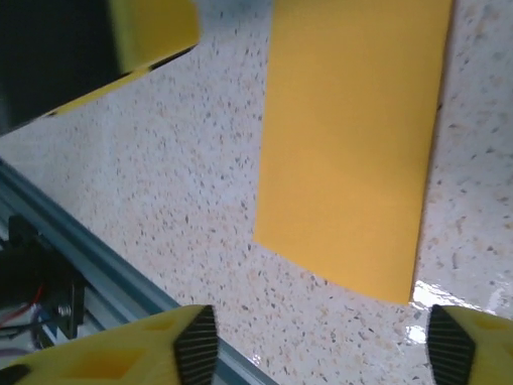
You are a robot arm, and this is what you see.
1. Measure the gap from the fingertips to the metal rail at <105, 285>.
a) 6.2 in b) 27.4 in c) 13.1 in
c)
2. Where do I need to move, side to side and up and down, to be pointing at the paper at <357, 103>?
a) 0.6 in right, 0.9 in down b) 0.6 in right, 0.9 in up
b)
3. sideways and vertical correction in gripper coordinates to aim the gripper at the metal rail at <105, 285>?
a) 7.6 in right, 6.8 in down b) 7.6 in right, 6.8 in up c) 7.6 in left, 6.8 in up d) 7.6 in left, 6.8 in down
d)
